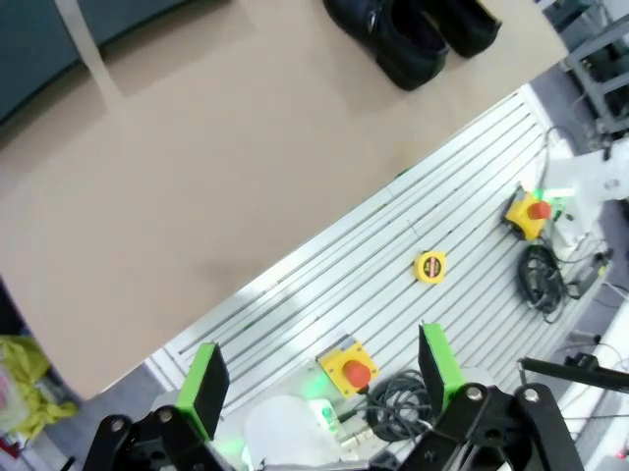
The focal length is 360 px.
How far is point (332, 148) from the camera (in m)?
0.48
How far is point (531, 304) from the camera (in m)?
0.72
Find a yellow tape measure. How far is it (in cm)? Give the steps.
Pixel: (429, 266)
Edge pixels: (428, 251), (428, 283)
Size in the image = 283 − 251 = 32 px
True size ≈ 5.8 cm
Distance from the camera = focal length × true size ÷ size in the image = 360 × 5.8 ÷ 32 = 65.2 cm
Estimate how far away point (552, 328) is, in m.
0.73
